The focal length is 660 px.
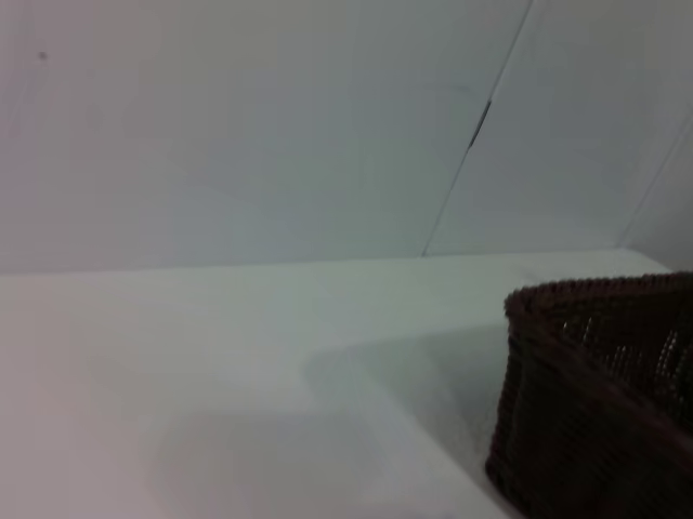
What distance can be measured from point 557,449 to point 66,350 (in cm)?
26.3

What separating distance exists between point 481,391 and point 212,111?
256mm

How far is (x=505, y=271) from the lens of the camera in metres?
0.645

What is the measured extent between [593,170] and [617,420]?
0.434 meters

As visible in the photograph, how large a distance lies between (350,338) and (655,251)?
0.542 meters

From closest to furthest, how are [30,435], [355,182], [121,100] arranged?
[30,435]
[121,100]
[355,182]

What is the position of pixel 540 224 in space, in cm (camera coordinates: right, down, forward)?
(20.5, -3.9, 67.4)

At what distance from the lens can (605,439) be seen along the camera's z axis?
297 mm

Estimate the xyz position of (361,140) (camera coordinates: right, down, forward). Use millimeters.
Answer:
(16, -92, 492)

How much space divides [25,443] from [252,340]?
5.97 inches

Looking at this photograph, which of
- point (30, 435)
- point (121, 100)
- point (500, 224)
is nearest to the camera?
point (30, 435)

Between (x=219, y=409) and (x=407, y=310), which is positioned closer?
(x=219, y=409)

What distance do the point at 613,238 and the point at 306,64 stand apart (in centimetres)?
48.3

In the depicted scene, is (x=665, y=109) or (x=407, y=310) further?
(x=665, y=109)

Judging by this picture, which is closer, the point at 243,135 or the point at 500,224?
the point at 243,135

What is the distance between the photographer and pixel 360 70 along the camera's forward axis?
457 millimetres

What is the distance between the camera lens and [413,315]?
20.26 inches

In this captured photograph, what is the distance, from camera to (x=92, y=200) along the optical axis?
412mm

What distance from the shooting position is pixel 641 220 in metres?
0.774

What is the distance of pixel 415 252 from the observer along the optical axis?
0.598 metres

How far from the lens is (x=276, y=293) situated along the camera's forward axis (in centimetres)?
48.4

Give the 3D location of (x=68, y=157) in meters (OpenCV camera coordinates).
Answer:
(-0.158, -0.062, 0.390)

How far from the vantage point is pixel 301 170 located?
0.479 m
